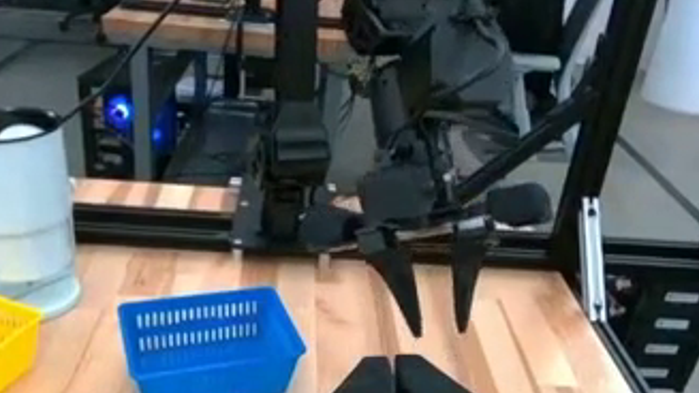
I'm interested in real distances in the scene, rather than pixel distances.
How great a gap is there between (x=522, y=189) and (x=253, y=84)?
2658 millimetres

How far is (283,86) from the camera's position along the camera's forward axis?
2.619 feet

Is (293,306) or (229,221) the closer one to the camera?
(293,306)

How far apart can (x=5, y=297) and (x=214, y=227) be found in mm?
275

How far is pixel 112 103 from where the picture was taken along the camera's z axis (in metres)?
2.452

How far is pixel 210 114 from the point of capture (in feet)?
10.042

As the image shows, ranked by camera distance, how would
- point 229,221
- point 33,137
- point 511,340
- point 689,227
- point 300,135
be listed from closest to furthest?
1. point 33,137
2. point 511,340
3. point 300,135
4. point 229,221
5. point 689,227

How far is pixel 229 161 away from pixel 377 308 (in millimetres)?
1869

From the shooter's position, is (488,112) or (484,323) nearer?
(488,112)

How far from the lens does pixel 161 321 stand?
0.655 m

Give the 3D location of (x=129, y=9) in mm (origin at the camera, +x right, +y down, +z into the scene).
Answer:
(-650, -546, 2087)

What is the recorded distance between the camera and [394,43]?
520mm

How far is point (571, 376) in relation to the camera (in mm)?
698

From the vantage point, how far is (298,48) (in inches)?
30.52

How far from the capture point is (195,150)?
2.634 m

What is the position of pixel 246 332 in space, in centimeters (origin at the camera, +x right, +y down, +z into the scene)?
(-10.4, 13.8, 68.8)

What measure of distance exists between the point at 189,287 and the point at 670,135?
12.985 feet

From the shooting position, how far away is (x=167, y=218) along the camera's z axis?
0.897 m

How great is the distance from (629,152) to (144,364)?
3.614 metres

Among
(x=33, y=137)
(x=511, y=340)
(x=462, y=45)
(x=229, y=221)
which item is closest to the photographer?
(x=462, y=45)

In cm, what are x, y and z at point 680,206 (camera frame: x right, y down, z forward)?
(151.4, 4.9, 319.6)

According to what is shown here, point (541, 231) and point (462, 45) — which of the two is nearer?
point (462, 45)

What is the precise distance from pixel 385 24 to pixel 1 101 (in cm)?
346.4
